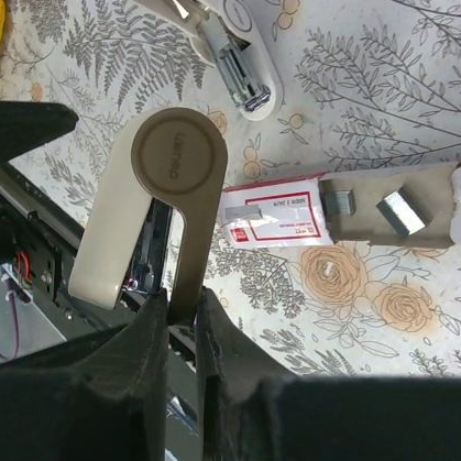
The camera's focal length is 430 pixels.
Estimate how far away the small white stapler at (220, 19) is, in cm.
23.5
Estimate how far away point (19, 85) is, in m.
0.427
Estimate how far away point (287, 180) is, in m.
0.234
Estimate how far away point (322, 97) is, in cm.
22.1
